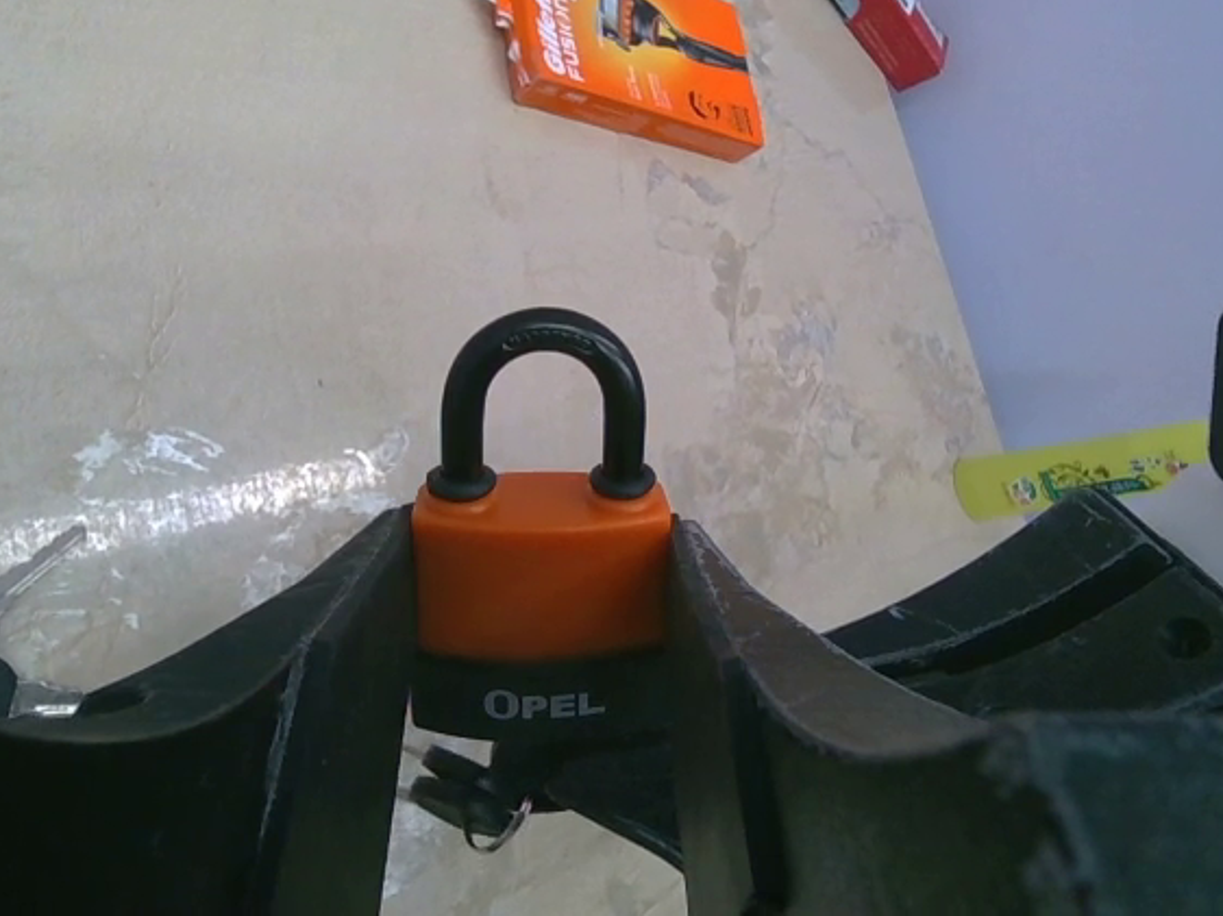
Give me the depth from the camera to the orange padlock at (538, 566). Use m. 0.132 m.
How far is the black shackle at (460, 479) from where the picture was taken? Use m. 0.135 m.
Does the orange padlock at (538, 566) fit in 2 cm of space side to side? Nope.
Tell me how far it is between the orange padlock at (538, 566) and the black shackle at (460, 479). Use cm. 1.9 cm.
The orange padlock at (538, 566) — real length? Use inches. 2.6 in.
